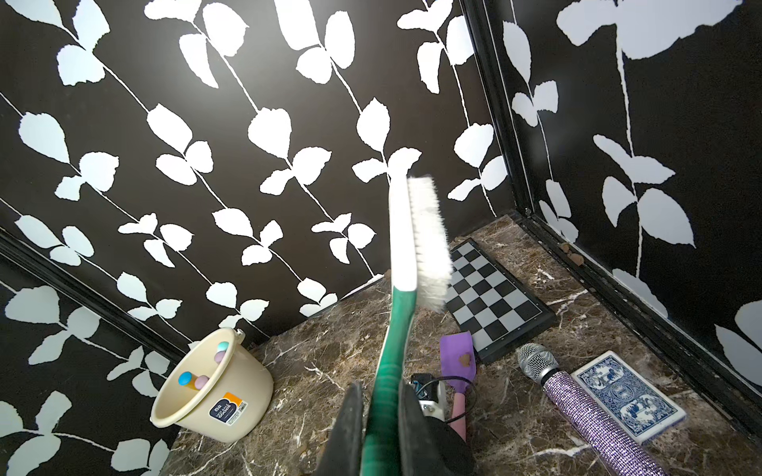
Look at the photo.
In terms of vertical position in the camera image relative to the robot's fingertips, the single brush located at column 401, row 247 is further up.
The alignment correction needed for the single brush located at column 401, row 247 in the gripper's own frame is 1 cm to the right and 3 cm up.
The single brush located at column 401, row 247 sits 6 cm from the gripper's fingertips.
